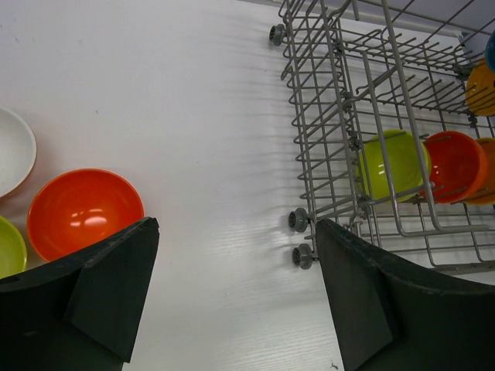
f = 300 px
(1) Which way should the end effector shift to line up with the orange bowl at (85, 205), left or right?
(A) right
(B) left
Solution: B
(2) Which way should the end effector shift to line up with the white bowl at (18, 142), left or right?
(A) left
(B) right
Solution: A
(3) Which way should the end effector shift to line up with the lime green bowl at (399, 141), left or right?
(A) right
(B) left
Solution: A
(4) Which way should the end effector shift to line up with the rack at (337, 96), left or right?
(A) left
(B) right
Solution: B
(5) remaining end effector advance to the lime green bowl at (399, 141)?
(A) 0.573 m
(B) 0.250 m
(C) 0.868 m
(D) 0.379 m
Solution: B
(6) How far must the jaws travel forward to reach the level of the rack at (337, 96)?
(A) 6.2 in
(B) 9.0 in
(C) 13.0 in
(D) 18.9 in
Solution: B
